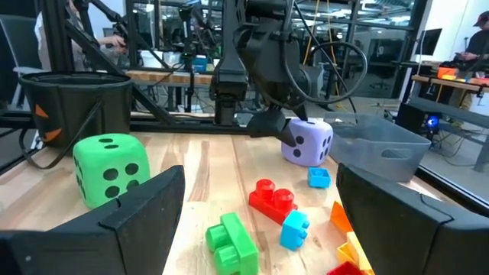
> If this photo were rotated 90 degrees clockwise, would the small green brick at x=231, y=245 end up below or above the purple die at x=306, y=155?
Above
> Asked to hand over the left-hand one of the two as seen in the picture, which would you give, the purple die at x=306, y=155 or the small green brick at x=231, y=245?
The small green brick
